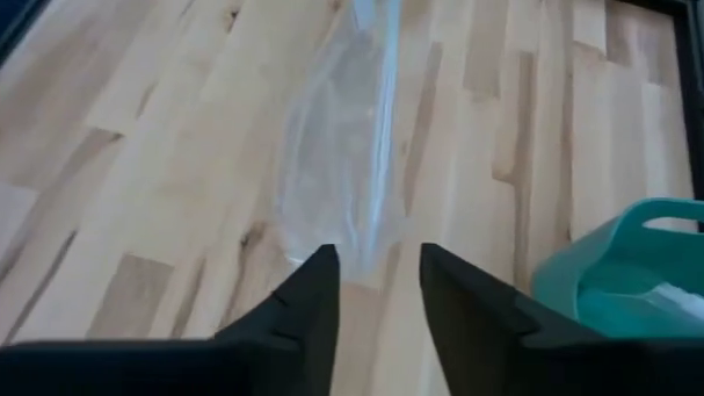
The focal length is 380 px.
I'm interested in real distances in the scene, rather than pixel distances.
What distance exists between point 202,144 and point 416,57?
0.254 metres

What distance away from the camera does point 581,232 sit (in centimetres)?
38.1

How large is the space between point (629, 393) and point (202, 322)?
12.30 inches

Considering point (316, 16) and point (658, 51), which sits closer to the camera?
point (316, 16)

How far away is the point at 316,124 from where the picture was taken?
381mm

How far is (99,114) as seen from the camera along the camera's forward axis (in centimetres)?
35.1

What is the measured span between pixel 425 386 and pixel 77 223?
1.061ft

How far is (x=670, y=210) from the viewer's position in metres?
0.266

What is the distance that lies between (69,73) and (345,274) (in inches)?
13.15

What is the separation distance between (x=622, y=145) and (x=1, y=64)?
653 mm

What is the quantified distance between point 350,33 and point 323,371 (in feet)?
1.380

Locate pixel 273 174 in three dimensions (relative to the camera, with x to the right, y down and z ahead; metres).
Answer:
(-0.075, -0.022, 0.355)

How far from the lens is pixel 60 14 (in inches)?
15.13

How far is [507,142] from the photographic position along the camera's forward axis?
16.03 inches

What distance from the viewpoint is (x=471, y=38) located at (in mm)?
454

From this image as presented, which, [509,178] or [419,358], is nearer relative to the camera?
[419,358]

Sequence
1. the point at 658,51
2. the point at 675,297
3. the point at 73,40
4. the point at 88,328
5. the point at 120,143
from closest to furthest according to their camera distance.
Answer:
1. the point at 675,297
2. the point at 88,328
3. the point at 120,143
4. the point at 73,40
5. the point at 658,51

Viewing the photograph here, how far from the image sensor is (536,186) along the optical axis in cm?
39.3

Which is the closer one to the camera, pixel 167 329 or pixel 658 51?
pixel 167 329

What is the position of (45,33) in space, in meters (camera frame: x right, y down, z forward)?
(-0.313, -0.168, 0.374)

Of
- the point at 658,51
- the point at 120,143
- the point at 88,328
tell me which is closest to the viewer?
the point at 88,328

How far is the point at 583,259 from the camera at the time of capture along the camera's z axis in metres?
0.272

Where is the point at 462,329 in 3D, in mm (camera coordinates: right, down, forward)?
(23, 27, 77)
